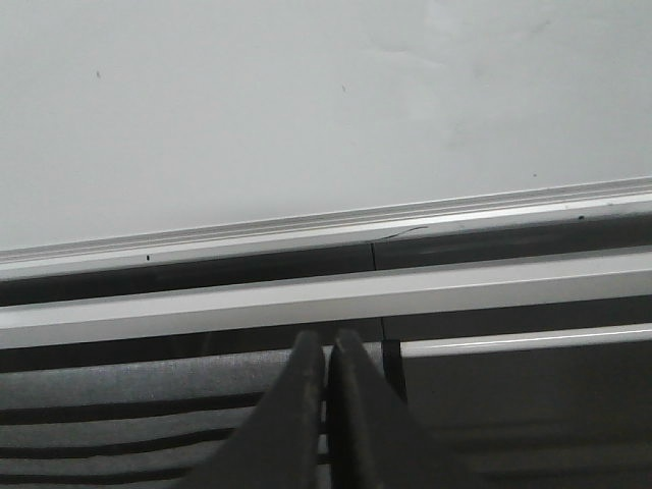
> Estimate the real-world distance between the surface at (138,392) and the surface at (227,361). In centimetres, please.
Around 6.9 centimeters, point to point.
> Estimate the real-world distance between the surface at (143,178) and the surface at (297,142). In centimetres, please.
Around 8.0 centimeters, point to point.
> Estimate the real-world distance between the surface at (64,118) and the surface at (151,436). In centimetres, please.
Around 24.5 centimeters, point to point.
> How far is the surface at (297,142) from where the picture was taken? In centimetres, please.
Roughly 23.3 centimeters from the viewpoint.
